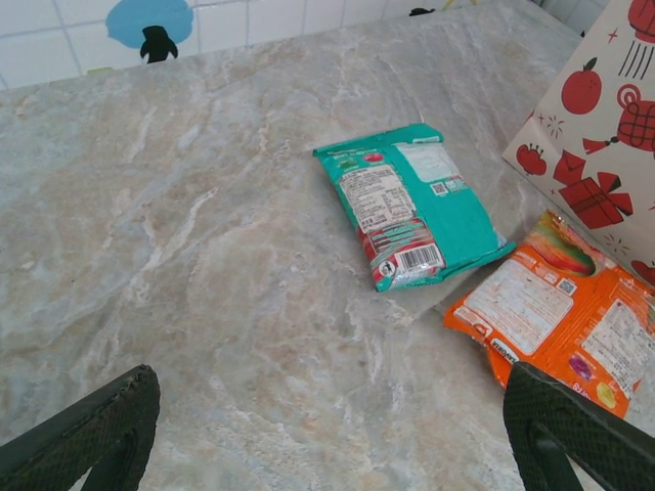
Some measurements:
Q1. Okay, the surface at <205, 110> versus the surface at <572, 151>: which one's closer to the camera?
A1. surface at <572, 151>

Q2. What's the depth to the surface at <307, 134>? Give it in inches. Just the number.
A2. 15.8

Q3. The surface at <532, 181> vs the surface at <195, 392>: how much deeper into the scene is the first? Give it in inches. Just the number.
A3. 5.7

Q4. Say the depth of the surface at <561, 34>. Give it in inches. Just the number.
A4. 23.4

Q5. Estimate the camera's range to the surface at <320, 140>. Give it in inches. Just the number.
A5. 15.7

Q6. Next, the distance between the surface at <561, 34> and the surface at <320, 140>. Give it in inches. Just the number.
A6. 18.2

